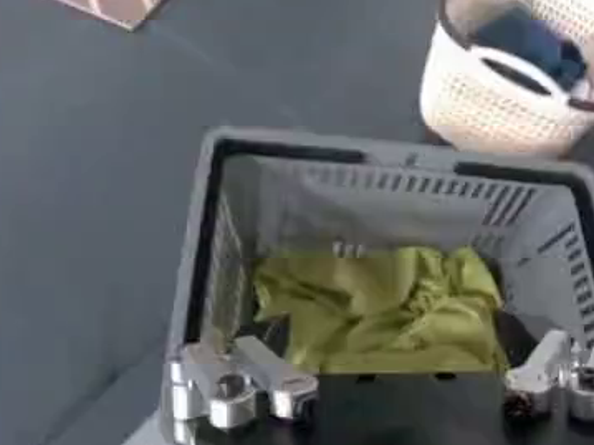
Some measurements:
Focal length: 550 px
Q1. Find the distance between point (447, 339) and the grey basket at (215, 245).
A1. 29.1 cm.

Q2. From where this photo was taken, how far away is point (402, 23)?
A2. 103.2 cm.

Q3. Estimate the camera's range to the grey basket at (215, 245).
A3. 56.9 cm.

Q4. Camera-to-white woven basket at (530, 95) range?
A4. 68.7 cm.

